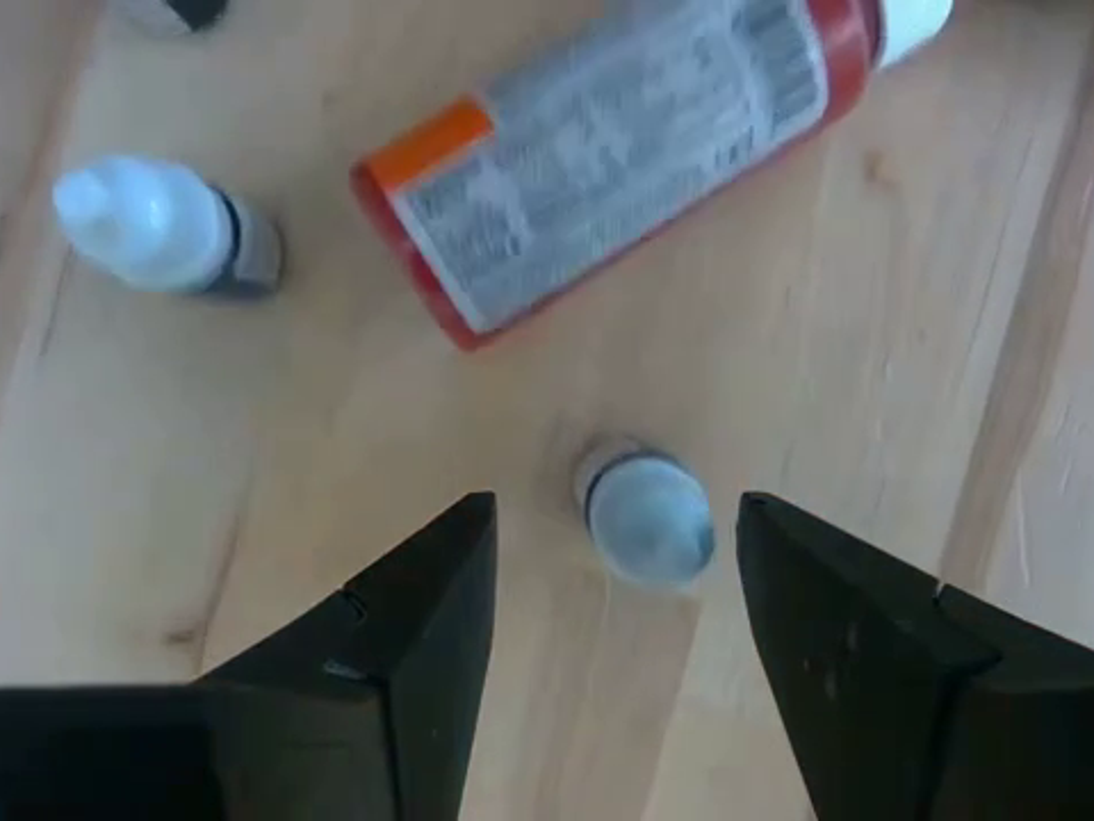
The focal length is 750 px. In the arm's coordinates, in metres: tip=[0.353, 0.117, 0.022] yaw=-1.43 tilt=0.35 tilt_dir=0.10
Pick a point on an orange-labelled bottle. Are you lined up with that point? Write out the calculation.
Orange-labelled bottle: pixel (518, 190)
Spot straight below the gripper: (631, 522)
Error right in the picture ≈ -0.017 m
Error up in the picture ≈ 0.048 m
Picture right, in the arm's axes = (cos(yaw), sin(yaw)) = (cos(-1.43), sin(-1.43)) = (0.140, -0.990)
Picture up, in the arm's axes = (-sin(yaw), cos(yaw)) = (0.990, 0.140)
Move = error right * picture right + error up * picture up = -0.017 * (0.140, -0.990) + 0.048 * (0.990, 0.140) = (0.045, 0.024) m
Target = tip + move = (0.353, 0.117) + (0.045, 0.024) = (0.398, 0.141) m
Distance to move = sqrt(0.045^2 + 0.024^2) = 0.051 m
Lined up (within 0.02 m)? 0.051 >= 0.02, so no
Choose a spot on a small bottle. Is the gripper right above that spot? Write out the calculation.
Small bottle: pixel (153, 226)
Spot straight below the gripper: (631, 522)
Error right in the picture ≈ -0.063 m
Error up in the picture ≈ 0.041 m
Picture right, in the arm's axes = (cos(yaw), sin(yaw)) = (cos(-1.43), sin(-1.43)) = (0.140, -0.990)
Picture up, in the arm's axes = (-sin(yaw), cos(yaw)) = (0.990, 0.140)
Move = error right * picture right + error up * picture up = -0.063 * (0.140, -0.990) + 0.041 * (0.990, 0.140) = (0.032, 0.068) m
Target = tip + move = (0.353, 0.117) + (0.032, 0.068) = (0.385, 0.185) m
Distance to move = sqrt(0.032^2 + 0.068^2) = 0.075 m
Lined up (within 0.02 m)? 0.075 >= 0.02, so no
